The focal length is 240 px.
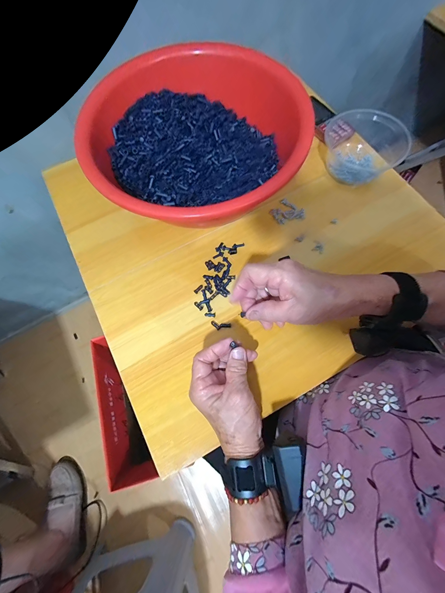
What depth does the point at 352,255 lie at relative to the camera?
400 mm

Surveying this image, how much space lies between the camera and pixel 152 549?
62.3 centimetres

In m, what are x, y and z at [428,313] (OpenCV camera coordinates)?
(0.225, 0.018, 0.259)

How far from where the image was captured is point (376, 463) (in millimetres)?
204

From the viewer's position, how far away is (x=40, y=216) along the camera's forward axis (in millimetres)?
560

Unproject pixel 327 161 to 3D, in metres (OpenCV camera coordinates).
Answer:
(0.203, -0.262, 0.460)

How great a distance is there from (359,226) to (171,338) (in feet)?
1.23

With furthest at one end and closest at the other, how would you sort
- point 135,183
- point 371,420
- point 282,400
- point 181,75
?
point 181,75 → point 135,183 → point 282,400 → point 371,420

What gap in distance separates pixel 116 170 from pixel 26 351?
0.86 m

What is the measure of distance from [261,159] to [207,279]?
21.2cm

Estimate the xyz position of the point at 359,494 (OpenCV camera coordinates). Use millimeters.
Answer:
(112, 163, 195)

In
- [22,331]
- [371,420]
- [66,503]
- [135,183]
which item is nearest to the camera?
[371,420]

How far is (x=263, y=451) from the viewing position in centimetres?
27.0

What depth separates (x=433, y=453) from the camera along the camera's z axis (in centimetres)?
17.8

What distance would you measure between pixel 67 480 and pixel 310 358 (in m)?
0.83

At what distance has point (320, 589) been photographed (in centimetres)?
17.9

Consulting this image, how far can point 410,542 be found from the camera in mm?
154

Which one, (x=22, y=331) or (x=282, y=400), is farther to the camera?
(x=22, y=331)

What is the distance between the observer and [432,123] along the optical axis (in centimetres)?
104.6

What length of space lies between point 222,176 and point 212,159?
41mm

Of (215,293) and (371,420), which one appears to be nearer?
(371,420)

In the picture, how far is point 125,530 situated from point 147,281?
78.5cm

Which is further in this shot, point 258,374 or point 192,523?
point 192,523
